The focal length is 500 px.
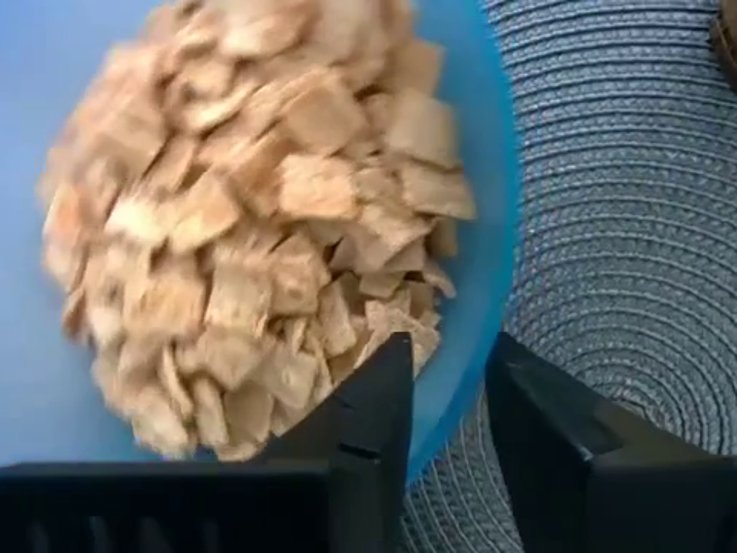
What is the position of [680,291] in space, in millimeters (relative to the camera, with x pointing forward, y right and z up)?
(150, 100, -5)

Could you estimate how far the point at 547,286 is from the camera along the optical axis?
16.3cm

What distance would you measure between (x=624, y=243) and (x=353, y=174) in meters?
0.093

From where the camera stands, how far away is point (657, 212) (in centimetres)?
15.4

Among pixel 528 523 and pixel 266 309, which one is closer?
pixel 528 523

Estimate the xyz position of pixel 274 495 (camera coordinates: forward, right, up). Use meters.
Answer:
(0.034, -0.006, -0.015)

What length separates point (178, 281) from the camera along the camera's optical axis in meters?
0.139

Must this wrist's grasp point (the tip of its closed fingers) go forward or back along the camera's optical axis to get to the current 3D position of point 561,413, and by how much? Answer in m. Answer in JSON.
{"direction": "back", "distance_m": 0.040}

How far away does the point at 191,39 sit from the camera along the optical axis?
0.442 feet

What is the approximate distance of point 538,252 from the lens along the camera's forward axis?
0.164m

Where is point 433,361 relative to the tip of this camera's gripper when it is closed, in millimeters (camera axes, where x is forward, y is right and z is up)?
(21, -4, -3)

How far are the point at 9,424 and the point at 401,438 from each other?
0.491 feet

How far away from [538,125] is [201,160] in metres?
0.109

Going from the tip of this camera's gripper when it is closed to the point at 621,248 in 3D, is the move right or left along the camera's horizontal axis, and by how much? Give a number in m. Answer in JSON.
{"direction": "right", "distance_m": 0.062}

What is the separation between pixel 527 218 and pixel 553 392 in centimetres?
10.4

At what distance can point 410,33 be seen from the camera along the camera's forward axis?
131 millimetres

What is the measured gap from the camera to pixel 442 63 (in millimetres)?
130

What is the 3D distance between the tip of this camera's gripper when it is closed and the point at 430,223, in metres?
0.040

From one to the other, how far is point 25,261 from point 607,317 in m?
0.201

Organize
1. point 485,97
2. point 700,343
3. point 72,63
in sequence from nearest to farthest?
point 485,97
point 700,343
point 72,63

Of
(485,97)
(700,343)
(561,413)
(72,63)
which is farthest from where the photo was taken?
(72,63)

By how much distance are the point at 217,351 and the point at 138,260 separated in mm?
33

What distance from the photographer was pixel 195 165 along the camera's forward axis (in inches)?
5.52

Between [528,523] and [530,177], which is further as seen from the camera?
[530,177]

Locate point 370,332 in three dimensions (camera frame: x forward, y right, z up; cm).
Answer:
(13.4, 0.1, -1.5)

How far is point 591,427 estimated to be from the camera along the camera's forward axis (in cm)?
6.3

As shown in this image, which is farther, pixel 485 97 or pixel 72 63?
pixel 72 63
